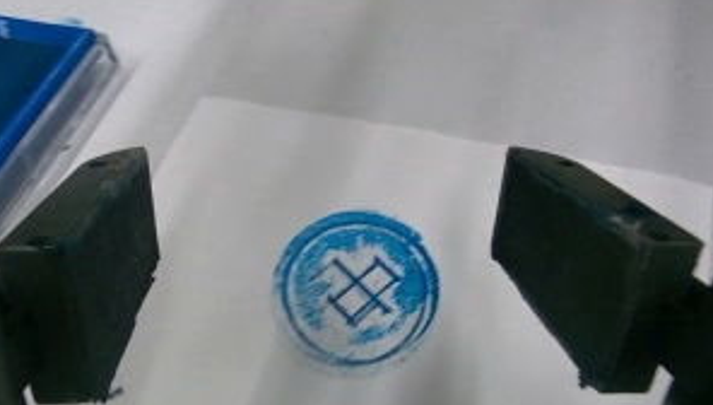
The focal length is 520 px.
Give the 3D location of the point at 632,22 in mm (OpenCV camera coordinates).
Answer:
(90, -59, 185)

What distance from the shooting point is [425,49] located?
0.181m

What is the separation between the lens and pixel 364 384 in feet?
0.402

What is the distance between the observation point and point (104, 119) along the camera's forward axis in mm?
170

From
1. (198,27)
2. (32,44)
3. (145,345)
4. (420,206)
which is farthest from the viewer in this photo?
(198,27)

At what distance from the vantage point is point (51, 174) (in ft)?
0.518

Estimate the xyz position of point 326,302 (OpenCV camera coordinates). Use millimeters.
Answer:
(-8, 26, 134)

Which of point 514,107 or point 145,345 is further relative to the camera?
point 514,107

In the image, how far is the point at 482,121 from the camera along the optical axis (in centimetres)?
16.4

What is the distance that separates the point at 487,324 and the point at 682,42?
0.386 ft

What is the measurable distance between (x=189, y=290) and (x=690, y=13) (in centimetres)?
18.3

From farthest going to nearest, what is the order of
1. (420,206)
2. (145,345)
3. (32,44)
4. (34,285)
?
(32,44), (420,206), (145,345), (34,285)

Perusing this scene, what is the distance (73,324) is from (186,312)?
6.7 cm

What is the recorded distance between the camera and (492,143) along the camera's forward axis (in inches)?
6.27

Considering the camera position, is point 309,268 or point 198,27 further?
point 198,27

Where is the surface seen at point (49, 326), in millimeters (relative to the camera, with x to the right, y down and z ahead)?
(-42, 17, 67)

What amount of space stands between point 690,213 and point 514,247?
0.074 metres

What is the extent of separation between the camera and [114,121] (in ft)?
0.556

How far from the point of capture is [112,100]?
175 millimetres

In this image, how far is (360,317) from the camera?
13.1cm

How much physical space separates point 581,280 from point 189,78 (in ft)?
0.473

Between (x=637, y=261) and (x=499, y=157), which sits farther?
(x=499, y=157)

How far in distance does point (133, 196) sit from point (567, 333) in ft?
0.243
